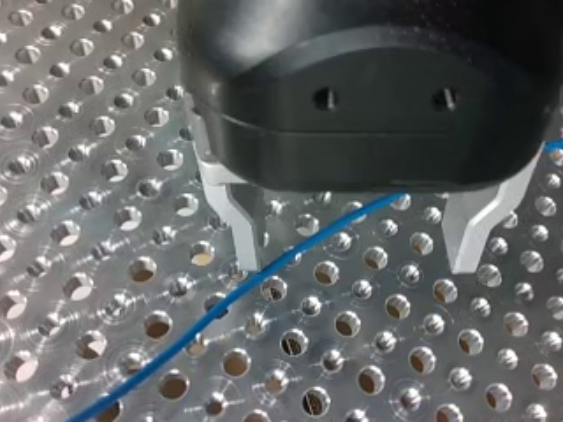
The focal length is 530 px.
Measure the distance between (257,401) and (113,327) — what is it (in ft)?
0.169

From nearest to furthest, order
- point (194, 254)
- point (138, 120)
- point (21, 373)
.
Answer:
point (21, 373)
point (194, 254)
point (138, 120)

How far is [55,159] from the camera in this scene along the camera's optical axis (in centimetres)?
19.9

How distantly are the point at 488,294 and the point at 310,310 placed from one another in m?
0.068

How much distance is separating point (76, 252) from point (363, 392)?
10.6 cm

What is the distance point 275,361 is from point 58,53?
0.149 m

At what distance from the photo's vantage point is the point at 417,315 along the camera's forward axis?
18.8cm

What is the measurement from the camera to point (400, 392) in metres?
0.174

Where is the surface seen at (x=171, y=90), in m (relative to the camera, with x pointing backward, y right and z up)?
(-0.221, -0.044, 0.049)

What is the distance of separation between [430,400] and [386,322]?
0.096 ft

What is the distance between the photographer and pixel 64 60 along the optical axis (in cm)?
22.0

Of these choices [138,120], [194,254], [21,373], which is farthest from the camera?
[138,120]

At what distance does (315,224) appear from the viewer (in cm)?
20.0

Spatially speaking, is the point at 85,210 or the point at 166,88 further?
the point at 166,88

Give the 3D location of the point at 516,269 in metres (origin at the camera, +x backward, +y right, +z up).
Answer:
(-0.201, 0.091, -0.023)

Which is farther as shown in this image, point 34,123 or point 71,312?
point 34,123

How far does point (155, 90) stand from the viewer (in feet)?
0.719

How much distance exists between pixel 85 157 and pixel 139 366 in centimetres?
8.0

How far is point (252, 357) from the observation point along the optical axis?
17.4 centimetres

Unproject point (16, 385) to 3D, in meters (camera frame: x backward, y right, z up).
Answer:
(-0.163, -0.078, -0.052)

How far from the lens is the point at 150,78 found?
22.3 cm

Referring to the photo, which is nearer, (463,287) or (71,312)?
(71,312)

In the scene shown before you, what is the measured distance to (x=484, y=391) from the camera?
0.178 m
